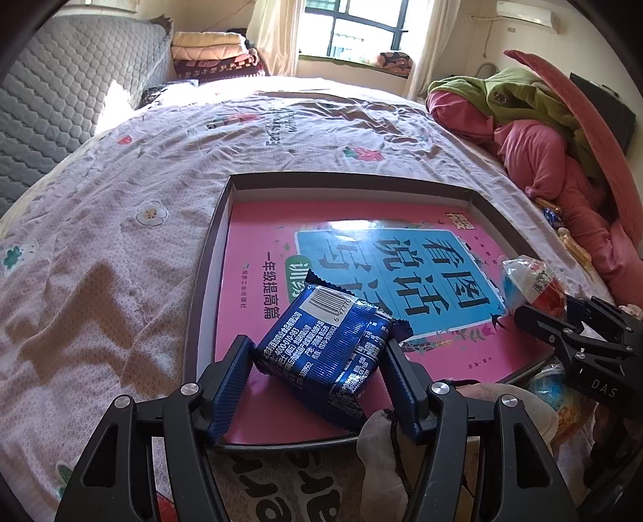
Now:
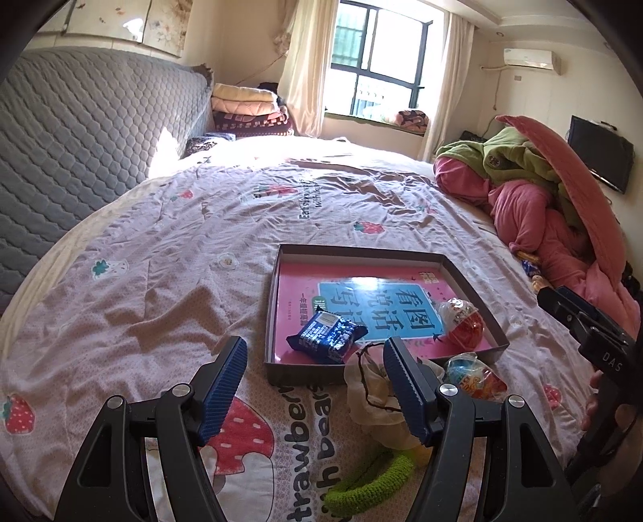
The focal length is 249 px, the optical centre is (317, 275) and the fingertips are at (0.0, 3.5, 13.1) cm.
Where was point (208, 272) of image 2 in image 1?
[116, 236]
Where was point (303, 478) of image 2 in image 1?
out of view
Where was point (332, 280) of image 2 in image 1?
[319, 225]
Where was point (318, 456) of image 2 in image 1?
out of view
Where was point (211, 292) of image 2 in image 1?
[114, 270]
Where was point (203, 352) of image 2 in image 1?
[109, 383]
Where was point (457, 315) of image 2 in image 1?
[539, 276]
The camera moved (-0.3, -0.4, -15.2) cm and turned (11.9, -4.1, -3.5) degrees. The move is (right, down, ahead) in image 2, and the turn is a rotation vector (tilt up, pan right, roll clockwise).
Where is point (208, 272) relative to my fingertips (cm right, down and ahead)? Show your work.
In image 1: (116, 236)
Lens distortion: too large to triangulate
Depth by eye ~ 32.8 cm
Right of the camera ~ -15.5 cm
Down from the camera ~ -0.5 cm
Offset = (right, down, depth) - fingertips = (-15.5, -0.5, 32.8) - (0.0, 3.5, 13.1) = (-15.5, -4.0, 19.7) cm
Between the fingers? no
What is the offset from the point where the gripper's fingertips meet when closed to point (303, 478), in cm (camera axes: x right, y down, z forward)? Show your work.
In image 1: out of view, so can't triangulate
Depth by eye ~ 15.2 cm
Right of the camera ~ -1.2 cm
Down from the camera ~ 16.4 cm
Offset = (right, down, depth) - fingertips = (-1.2, 16.4, 15.2) - (0.0, 3.5, 13.1) = (-1.2, 12.9, 2.1) cm
Between the fingers? no
